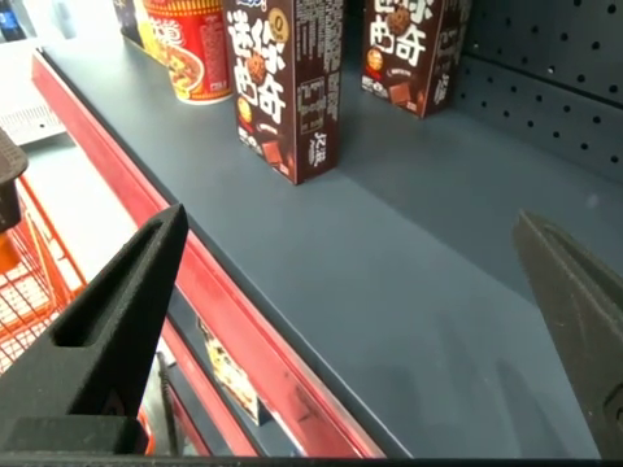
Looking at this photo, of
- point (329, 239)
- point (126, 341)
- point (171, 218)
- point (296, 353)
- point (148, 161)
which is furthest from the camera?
point (148, 161)

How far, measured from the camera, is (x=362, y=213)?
32.3 cm

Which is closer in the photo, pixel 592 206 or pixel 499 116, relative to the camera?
pixel 592 206

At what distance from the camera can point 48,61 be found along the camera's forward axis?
21.61 inches

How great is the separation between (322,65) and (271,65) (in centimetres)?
3.5

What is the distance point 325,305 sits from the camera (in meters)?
0.265

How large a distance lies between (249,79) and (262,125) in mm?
36

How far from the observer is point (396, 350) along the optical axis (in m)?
0.242

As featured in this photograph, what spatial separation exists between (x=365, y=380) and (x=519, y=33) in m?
0.318

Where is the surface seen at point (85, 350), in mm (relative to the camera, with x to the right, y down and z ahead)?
(-39, 20, 75)

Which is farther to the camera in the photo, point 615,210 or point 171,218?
point 615,210

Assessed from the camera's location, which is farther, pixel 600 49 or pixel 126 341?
pixel 600 49

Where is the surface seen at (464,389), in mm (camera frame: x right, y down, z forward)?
(81, 83, 224)

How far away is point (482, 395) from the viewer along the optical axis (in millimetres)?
221

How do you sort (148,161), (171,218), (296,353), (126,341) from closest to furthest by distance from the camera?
(126,341), (171,218), (296,353), (148,161)

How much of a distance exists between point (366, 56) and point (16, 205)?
40.4 centimetres

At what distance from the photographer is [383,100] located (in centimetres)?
44.8

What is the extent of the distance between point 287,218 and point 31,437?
265 millimetres

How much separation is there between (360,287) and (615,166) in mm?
245

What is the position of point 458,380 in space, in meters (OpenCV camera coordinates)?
(0.080, 0.079, 0.228)

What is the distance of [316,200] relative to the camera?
0.334m

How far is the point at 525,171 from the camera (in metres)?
0.352

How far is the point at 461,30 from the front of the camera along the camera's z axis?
389mm
